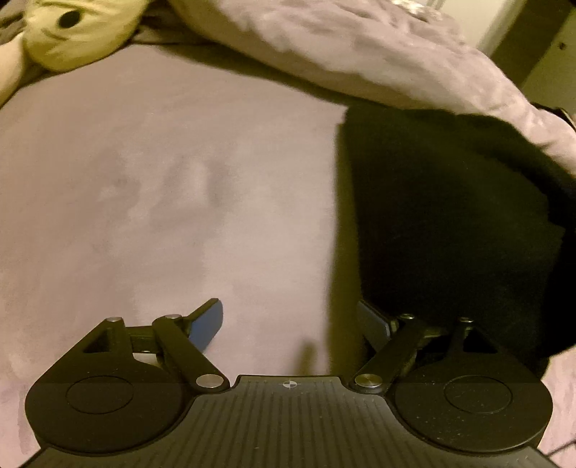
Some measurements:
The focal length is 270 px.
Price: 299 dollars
Operator: From this vantage point, how far off is point (209, 232)? I need it in inches.
Robot: 9 inches from the camera.
Operator: How far back from the lens is point (374, 77)? I need it in inches.
Robot: It's 13 inches away.
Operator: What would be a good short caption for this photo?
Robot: A gripper at work beside dark fabric on a pale sheet.
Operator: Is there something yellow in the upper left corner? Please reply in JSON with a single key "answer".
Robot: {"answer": "yes"}
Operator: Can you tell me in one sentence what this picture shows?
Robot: A black gripper reaches over a pale, pinkish-grey sheet, with a dark piece of fabric on the right, rumpled light bedding behind it and something yellow in the top left corner.
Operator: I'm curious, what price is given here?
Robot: 299 dollars
Operator: What's the depth of the lilac bed sheet @ (162, 201) in this frame? I need it in inches.
Robot: The camera is 9 inches from the lilac bed sheet @ (162, 201).
